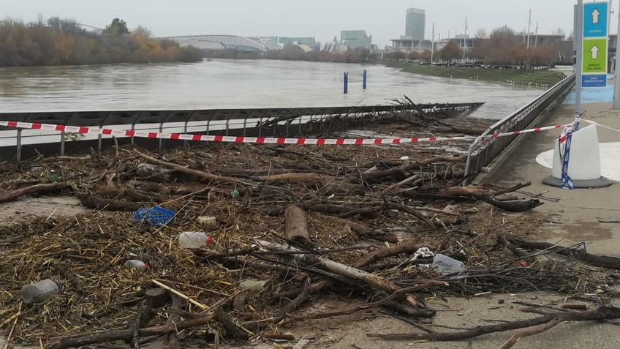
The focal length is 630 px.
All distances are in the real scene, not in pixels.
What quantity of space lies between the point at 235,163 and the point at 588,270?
6255 mm

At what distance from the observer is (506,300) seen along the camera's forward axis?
5361 millimetres

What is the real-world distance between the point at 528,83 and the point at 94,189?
6373 cm

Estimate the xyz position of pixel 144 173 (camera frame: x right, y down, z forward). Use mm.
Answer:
(-2481, -24, 9469)

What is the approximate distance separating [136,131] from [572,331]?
9.54 meters

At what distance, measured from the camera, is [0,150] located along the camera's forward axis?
10.3 m

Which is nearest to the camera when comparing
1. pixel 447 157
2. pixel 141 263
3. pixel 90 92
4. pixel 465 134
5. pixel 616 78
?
pixel 141 263

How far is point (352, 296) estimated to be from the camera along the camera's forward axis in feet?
17.9

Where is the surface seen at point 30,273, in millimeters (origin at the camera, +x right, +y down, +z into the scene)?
(-2404, 848, 5471)

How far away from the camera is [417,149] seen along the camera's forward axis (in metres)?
15.0

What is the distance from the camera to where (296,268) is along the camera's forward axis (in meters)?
5.53

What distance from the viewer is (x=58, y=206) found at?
830 centimetres

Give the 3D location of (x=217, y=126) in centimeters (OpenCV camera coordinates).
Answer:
(-241, -126, 1644)

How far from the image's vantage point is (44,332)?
4.57 m

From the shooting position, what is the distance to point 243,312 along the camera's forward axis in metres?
4.92

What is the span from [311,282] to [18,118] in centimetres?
795

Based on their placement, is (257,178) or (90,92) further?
(90,92)

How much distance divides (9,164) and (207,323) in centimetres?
701

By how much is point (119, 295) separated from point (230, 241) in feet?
4.79

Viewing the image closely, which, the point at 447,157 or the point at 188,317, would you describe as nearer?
the point at 188,317

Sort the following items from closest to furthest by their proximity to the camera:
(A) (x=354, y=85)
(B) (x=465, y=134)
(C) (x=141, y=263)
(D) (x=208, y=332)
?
(D) (x=208, y=332)
(C) (x=141, y=263)
(B) (x=465, y=134)
(A) (x=354, y=85)

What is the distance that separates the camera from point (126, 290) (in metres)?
5.22

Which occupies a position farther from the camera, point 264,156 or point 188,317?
point 264,156
